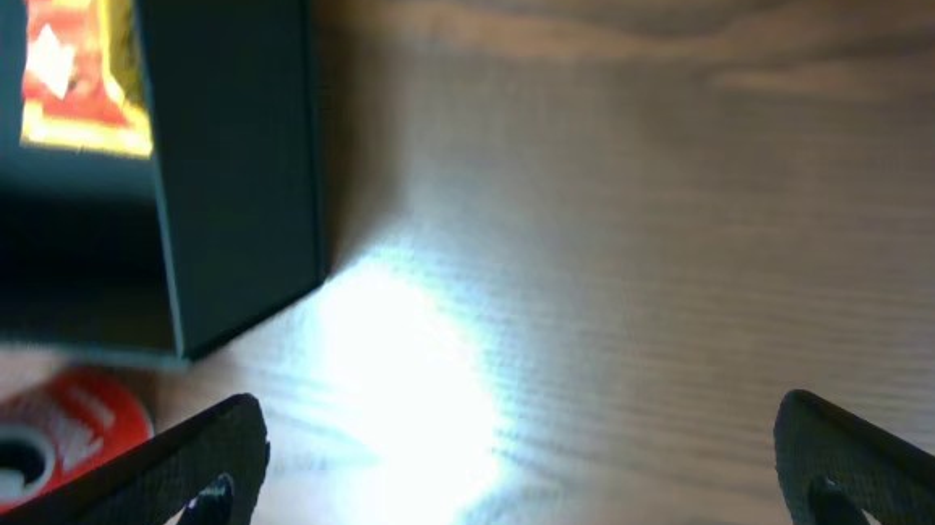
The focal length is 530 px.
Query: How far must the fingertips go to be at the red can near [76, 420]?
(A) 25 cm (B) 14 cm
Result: A
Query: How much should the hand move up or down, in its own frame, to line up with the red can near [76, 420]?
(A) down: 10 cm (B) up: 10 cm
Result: A
